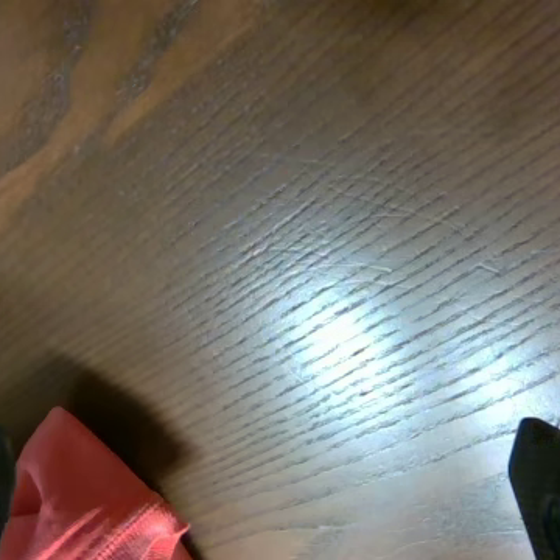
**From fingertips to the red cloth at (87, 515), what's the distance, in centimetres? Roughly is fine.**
12 cm.

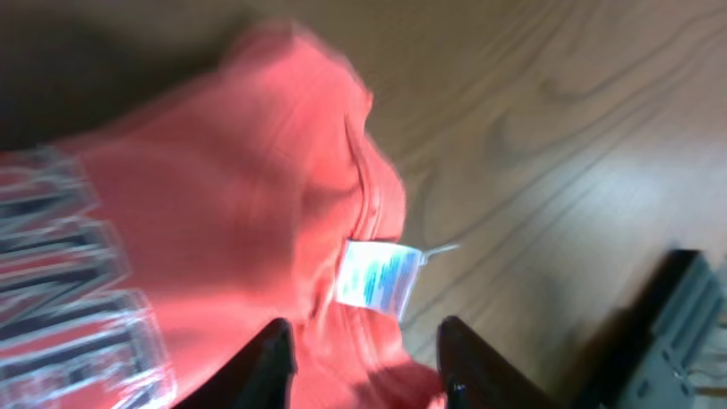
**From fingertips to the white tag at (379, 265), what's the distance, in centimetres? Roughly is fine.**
12 cm.

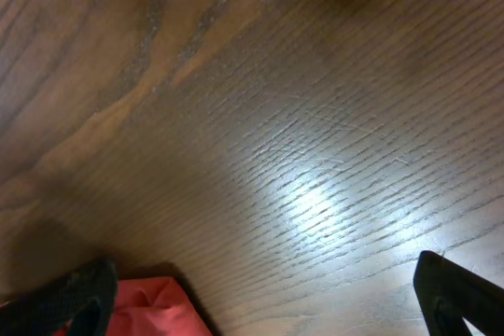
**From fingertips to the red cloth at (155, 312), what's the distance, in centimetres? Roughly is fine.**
16 cm.

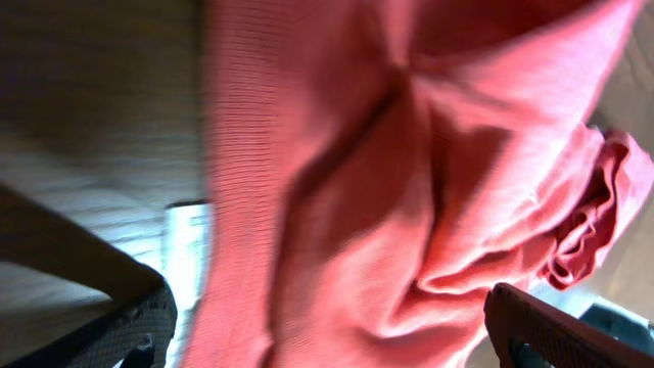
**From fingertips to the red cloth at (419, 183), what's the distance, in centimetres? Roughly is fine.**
5 cm.

